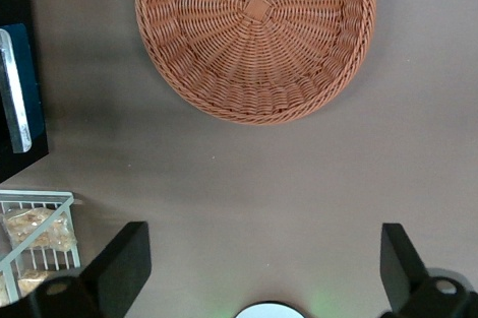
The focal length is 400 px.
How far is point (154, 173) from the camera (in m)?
0.617
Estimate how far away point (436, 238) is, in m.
0.630
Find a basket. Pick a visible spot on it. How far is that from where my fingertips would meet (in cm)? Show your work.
Where the fingertips would meet: pixel (268, 229), depth ≈ 16.3 cm
Basket: pixel (255, 5), depth ≈ 51.4 cm
Forward = object depth - fingertip depth = 51.4 - 16.3 = 35.1 cm
Right of the fingertips ≈ -4.3 cm
Down from the fingertips ≈ -17.9 cm
Distance = sqrt(forward^2 + right^2 + down^2) = sqrt(35.1^2 + (-4.3)^2 + (-17.9)^2) = 39.6 cm
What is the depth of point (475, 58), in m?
0.536
